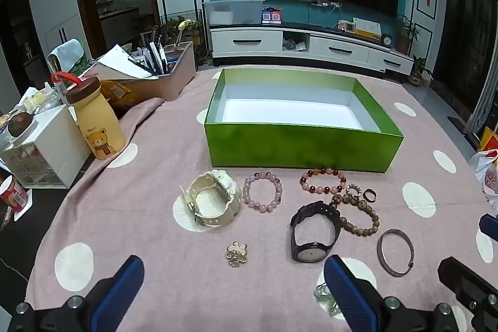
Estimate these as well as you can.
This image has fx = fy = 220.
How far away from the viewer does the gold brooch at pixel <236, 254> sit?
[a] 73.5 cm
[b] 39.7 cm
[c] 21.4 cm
[c] 21.4 cm
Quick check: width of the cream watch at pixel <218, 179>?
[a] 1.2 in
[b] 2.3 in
[b] 2.3 in
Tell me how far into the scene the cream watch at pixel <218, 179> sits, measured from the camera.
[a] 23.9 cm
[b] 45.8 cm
[a] 23.9 cm
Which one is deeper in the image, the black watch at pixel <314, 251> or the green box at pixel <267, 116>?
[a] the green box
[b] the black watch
[a] the green box
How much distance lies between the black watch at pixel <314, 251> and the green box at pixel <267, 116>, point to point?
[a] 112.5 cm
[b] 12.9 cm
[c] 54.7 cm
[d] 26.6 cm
[d] 26.6 cm
